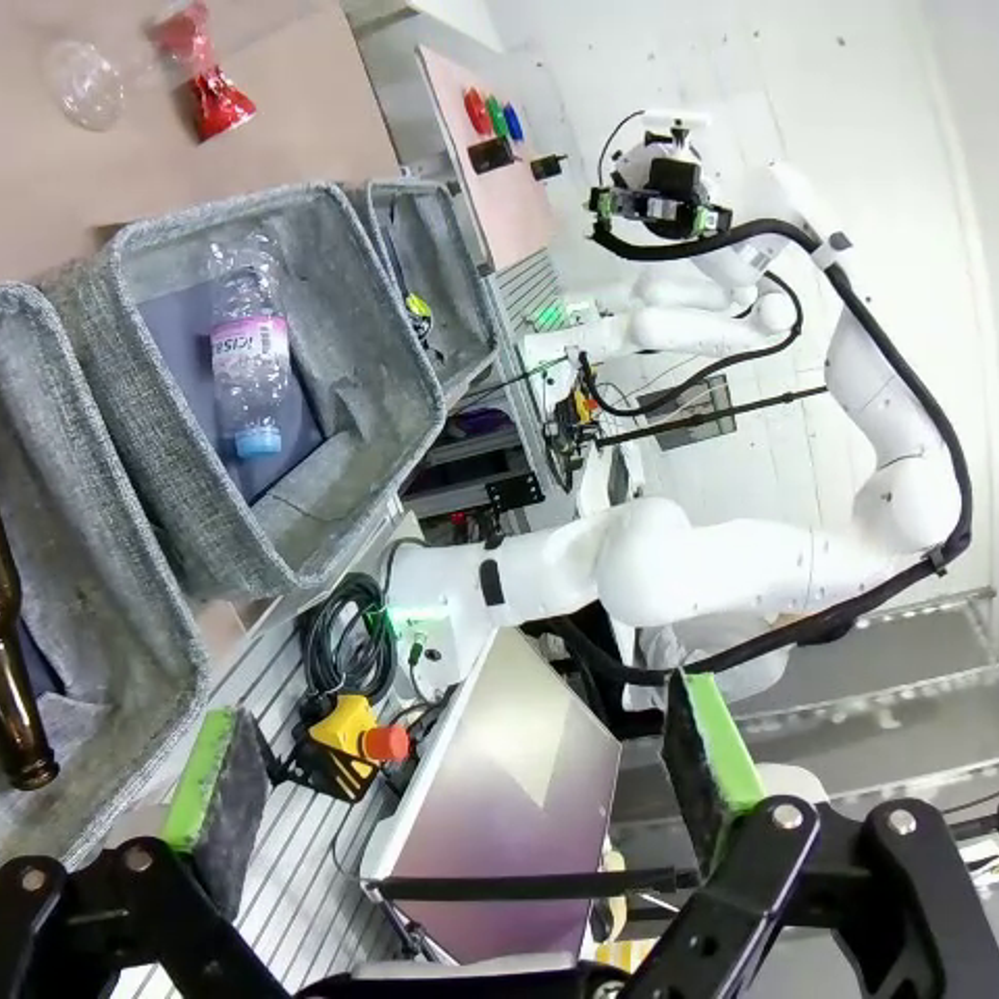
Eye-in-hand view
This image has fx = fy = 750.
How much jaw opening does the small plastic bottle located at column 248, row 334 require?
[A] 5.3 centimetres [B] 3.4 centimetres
A
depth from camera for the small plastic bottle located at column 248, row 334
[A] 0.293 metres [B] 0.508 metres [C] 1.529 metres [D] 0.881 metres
B
